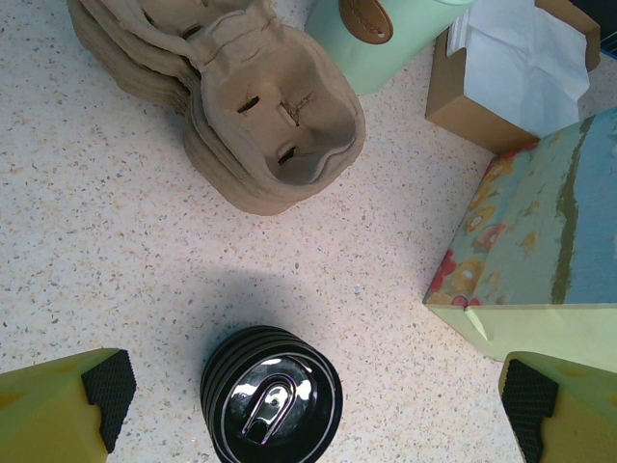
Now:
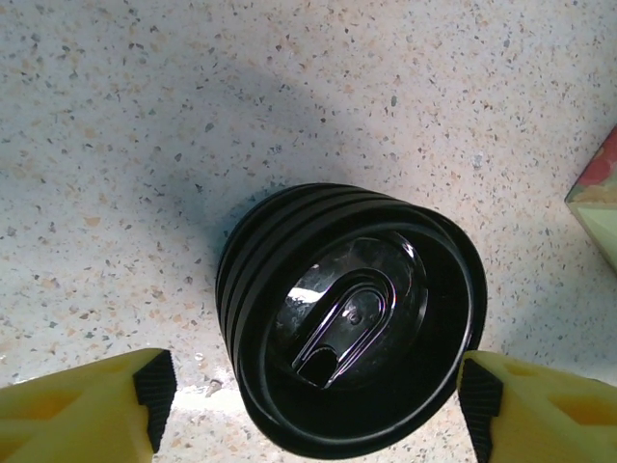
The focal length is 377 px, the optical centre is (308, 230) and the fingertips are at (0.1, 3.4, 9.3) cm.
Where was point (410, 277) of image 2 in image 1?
[303, 375]
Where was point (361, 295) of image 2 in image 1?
[276, 388]
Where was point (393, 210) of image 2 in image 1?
[286, 345]
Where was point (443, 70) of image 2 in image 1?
[326, 241]
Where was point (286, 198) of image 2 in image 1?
[234, 340]
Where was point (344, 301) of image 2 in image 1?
[267, 393]
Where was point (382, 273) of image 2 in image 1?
[287, 375]
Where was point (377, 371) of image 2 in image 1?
[293, 432]
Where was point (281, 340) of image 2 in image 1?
[235, 419]
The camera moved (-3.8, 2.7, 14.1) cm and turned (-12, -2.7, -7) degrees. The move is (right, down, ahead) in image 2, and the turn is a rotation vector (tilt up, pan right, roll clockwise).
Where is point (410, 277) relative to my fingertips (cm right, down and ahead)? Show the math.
Same point in image 1: (303, 375)
Lens distortion: small
With the camera's turn undone = (303, 375) rotated by (12, 2.7, 7) degrees = (309, 290)
Parallax in x = 309 - 410 = -101 px
Pixels from centre = 309 - 308 = 1 px
Depth = (focal length * move right - pixels from centre * move ahead) / parallax = (377 * (-3.8) - 1 * 14.1) / (-101) = (-1432.6 - 14.1) / (-101) = -1446.7 / (-101) = 14.3 cm
Right of the camera = (x - centre x) * depth / focal length = (410 - 308) * 14.3 / 377 = 3.9 cm
Down from the camera = (y - centre y) * depth / focal length = (277 - 230) * 14.3 / 377 = 1.8 cm
From the fingertips = (right, down, depth) - fingertips = (3.9, 1.8, 14.3) - (0.1, 3.4, 9.3) = (3.8, -1.6, 5.0) cm
Would the fingertips close on that exact spot? no
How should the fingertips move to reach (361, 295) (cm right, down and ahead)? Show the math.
Same point in image 1: (276, 388)
Lens distortion: small
With the camera's turn undone = (276, 388) rotated by (12, 2.7, 7) degrees = (282, 298)
Parallax in x = 282 - 361 = -79 px
Pixels from centre = 282 - 308 = -26 px
Depth = (focal length * move right - pixels from centre * move ahead) / parallax = (377 * (-3.8) - (-26) * 14.1) / (-79) = (-1432.6 - (-366.6)) / (-79) = -1066 / (-79) = 13.5 cm
Right of the camera = (x - centre x) * depth / focal length = (361 - 308) * 13.5 / 377 = 1.9 cm
Down from the camera = (y - centre y) * depth / focal length = (295 - 230) * 13.5 / 377 = 2.3 cm
From the fingertips = (right, down, depth) - fingertips = (1.9, 2.3, 13.5) - (0.1, 3.4, 9.3) = (1.8, -1.1, 4.2) cm
Would the fingertips close on that exact spot? no
